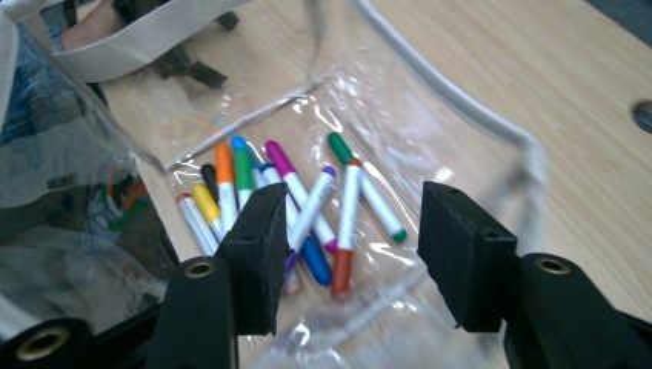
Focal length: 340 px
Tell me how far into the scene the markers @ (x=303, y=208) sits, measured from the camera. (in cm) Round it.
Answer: 32
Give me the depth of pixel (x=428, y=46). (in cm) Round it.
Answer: 42
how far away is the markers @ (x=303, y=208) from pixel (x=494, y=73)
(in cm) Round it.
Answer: 29
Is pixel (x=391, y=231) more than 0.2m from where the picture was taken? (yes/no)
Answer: Yes
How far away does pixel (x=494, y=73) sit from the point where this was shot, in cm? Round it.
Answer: 40
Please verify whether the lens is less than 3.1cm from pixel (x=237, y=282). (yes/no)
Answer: No
